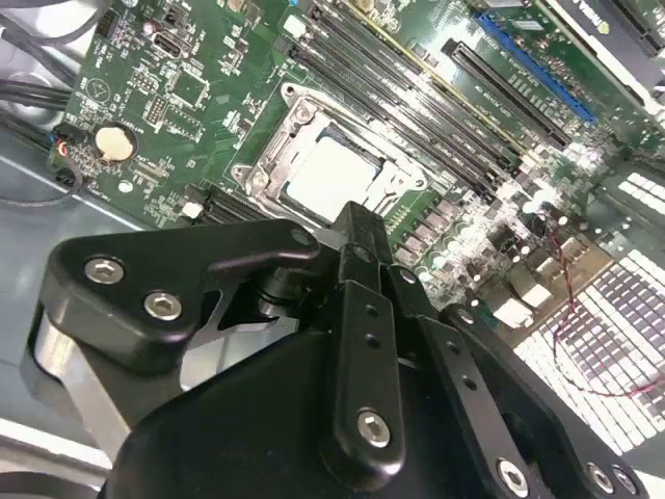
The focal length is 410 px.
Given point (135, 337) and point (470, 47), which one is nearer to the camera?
point (135, 337)

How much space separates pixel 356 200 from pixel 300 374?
18.8cm

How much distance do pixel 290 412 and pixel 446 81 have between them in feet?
0.69

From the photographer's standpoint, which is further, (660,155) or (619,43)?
(660,155)

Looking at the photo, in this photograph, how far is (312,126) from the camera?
23.1 cm

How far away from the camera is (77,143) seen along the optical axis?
23.2cm

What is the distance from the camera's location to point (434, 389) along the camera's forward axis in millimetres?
83

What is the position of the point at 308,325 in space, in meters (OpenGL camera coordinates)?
(-0.006, -0.021, -0.109)

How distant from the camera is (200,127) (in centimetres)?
23.6

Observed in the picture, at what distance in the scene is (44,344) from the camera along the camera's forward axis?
0.236ft

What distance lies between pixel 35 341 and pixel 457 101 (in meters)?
0.23

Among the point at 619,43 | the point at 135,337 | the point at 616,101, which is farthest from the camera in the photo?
the point at 616,101

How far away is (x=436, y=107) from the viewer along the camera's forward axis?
0.764 feet

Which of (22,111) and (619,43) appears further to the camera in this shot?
(22,111)

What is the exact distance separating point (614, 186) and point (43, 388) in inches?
11.64

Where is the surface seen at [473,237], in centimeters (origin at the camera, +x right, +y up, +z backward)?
(9.7, 0.7, -28.0)

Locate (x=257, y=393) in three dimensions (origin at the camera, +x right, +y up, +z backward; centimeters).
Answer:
(-1.2, -2.4, -6.7)

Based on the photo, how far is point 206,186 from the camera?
25.5 cm

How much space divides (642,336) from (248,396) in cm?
23.3

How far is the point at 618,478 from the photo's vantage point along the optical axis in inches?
3.12

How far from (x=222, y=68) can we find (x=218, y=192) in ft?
0.23

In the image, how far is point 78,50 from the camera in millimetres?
226

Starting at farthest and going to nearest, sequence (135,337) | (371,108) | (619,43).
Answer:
1. (371,108)
2. (619,43)
3. (135,337)
